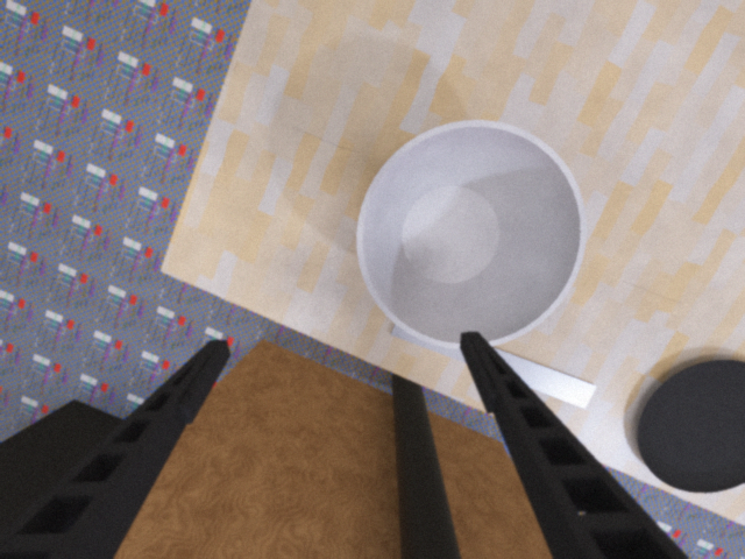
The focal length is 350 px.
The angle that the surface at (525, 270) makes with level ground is 62°.
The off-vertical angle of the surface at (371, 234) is 18°.
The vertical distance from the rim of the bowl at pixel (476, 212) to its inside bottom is 3.0 inches.
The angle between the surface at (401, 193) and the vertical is 32°.
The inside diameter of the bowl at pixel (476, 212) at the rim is 6.2 inches.
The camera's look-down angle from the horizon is 80°.
